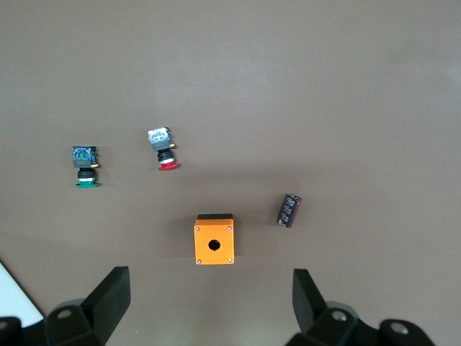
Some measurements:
With respect to the gripper tips, the lateral displacement of the orange box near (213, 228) is 0.8 in left.
From where the picture was taken, the orange box is about 20.1 in away.
